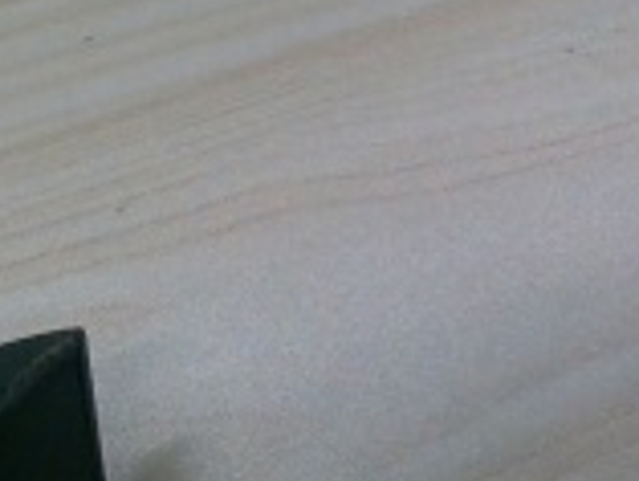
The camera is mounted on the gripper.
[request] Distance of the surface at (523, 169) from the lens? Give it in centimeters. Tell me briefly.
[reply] The surface at (523, 169) is at a depth of 12.2 cm.
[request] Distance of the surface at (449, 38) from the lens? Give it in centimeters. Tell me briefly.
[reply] The surface at (449, 38) is at a depth of 13.6 cm.
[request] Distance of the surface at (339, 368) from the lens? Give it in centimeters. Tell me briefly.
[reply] The surface at (339, 368) is at a depth of 11.1 cm.
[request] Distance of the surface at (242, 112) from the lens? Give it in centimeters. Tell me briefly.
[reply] The surface at (242, 112) is at a depth of 13.4 cm.
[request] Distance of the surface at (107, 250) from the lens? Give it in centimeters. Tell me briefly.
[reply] The surface at (107, 250) is at a depth of 12.5 cm.
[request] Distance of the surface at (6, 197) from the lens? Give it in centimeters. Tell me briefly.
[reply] The surface at (6, 197) is at a depth of 13.1 cm.
